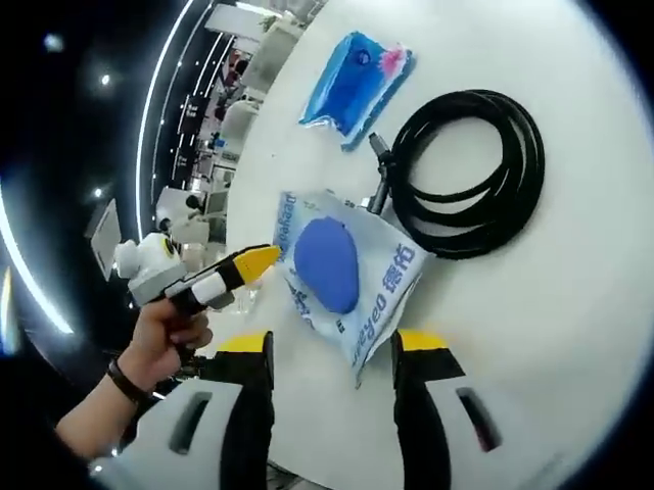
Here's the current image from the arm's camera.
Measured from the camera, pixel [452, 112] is 4 inches away.
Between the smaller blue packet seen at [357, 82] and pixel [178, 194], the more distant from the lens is pixel [178, 194].
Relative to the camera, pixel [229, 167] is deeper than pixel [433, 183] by 128 inches.
